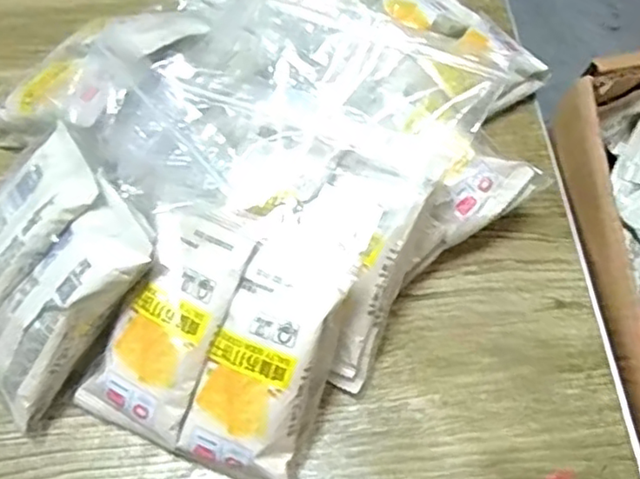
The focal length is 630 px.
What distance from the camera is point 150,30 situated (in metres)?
0.394

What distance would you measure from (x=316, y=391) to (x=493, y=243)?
159mm

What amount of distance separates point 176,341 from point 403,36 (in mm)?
210

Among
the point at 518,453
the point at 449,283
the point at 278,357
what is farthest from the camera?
the point at 449,283

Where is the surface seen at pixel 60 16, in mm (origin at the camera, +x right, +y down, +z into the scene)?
(-219, -188, 532)

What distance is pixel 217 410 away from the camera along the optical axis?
325mm

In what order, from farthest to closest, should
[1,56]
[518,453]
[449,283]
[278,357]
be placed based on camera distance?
1. [1,56]
2. [449,283]
3. [518,453]
4. [278,357]

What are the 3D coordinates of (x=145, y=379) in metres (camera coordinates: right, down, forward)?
(-0.091, 0.073, 0.330)

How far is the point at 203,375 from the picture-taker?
0.331 m

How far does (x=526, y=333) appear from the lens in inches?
15.15

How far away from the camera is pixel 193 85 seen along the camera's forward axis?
34.5 centimetres

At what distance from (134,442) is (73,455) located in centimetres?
3.3

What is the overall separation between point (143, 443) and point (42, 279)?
10.7 cm

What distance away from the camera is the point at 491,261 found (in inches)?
16.05

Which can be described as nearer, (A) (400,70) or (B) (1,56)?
(A) (400,70)

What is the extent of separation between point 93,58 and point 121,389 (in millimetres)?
196

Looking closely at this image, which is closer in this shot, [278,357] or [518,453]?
[278,357]

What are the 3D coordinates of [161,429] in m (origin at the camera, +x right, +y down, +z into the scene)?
(-0.083, 0.100, 0.332)

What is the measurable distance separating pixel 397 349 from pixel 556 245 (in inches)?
5.02

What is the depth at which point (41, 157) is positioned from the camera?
362mm

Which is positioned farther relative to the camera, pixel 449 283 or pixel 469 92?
pixel 449 283

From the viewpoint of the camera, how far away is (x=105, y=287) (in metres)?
0.323

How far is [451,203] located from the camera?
0.379 m
